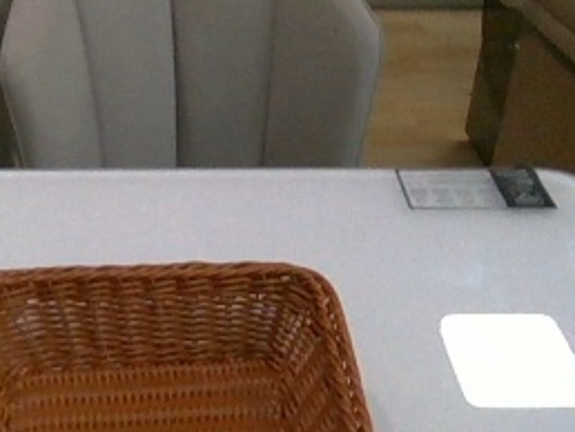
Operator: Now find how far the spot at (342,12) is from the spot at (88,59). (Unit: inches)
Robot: 13 in
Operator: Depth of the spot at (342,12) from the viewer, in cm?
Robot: 110 cm.
